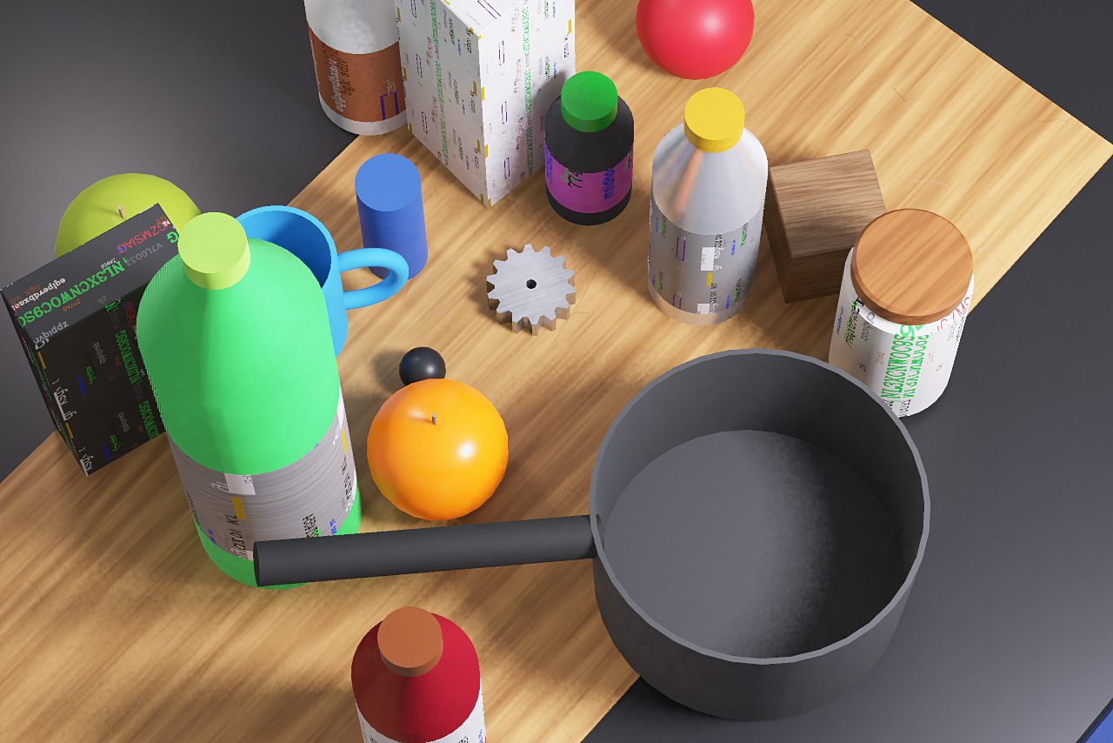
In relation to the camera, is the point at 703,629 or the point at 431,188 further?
the point at 431,188

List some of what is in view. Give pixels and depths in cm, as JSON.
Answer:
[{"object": "gear", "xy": [531, 290], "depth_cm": 158.8}, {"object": "bottle", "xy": [589, 150], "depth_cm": 155.2}]

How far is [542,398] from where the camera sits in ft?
5.172

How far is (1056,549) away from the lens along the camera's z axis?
1539 millimetres

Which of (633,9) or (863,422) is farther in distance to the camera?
(633,9)

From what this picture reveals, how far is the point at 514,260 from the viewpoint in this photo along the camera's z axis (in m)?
1.596

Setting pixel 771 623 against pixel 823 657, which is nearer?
pixel 823 657

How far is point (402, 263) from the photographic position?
1.548 m

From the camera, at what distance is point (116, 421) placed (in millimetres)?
1526

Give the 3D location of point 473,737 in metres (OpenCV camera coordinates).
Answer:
(-0.041, 0.180, 1.433)

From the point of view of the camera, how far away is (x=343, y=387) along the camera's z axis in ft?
5.183

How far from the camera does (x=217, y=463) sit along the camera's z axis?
1.382 meters

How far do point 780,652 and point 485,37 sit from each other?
35.1cm

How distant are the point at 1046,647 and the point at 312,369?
1.428 feet

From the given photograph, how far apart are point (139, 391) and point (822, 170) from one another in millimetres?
384

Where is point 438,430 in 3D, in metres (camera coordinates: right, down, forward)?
(-0.061, 0.030, 1.494)

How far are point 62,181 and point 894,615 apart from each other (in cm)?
53.6

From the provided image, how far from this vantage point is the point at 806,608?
1.520 metres
